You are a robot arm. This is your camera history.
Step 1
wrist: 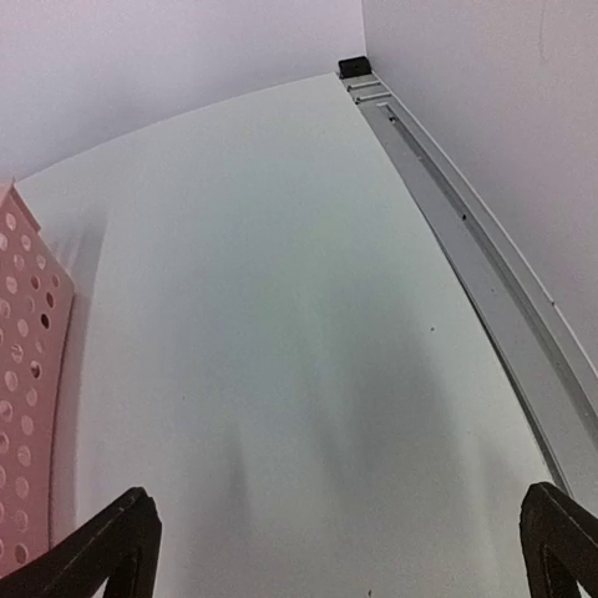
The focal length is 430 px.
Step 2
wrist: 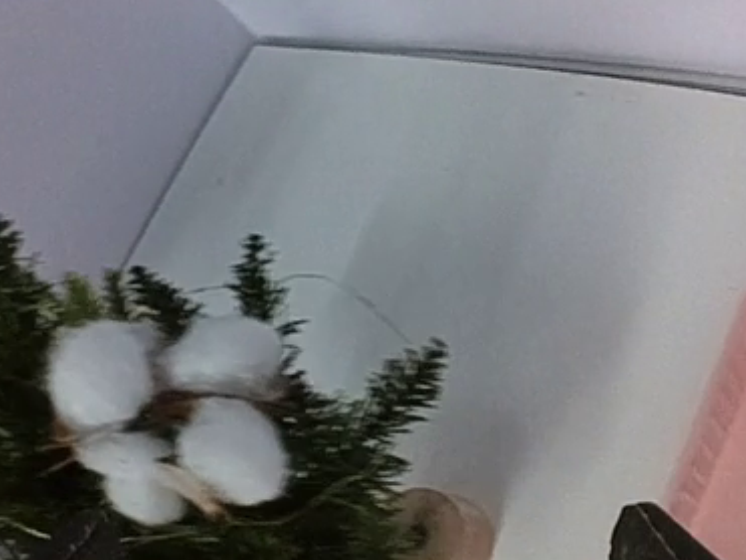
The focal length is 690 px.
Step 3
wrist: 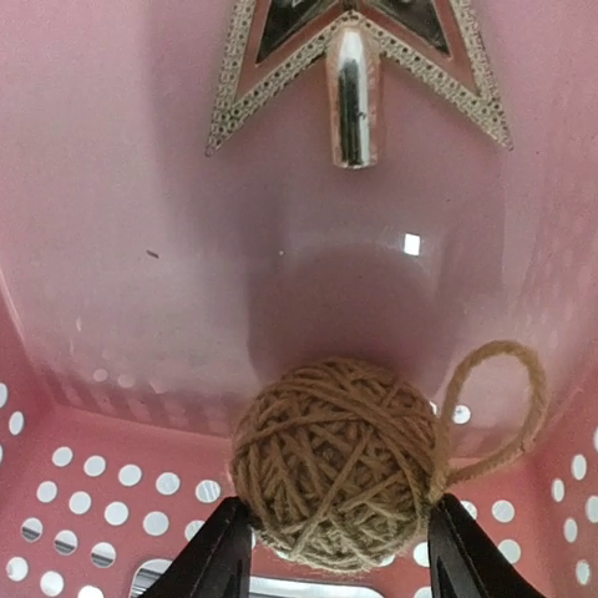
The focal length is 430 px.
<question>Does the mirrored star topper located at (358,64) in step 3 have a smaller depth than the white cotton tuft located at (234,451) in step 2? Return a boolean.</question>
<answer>true</answer>
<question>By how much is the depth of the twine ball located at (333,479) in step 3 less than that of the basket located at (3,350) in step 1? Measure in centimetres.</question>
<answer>6.1 centimeters</answer>
